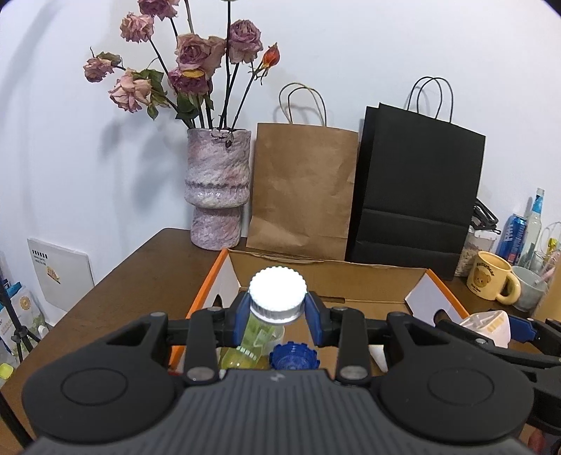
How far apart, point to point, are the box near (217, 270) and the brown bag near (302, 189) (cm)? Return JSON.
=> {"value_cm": 25.5}
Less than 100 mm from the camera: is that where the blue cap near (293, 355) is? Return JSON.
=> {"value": false}
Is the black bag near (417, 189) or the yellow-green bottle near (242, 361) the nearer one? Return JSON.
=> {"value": "yellow-green bottle"}
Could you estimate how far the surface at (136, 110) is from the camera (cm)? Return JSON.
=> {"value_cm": 34.8}
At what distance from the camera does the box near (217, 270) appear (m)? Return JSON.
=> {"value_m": 0.324}
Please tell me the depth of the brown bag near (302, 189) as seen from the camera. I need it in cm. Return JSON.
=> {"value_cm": 50.5}
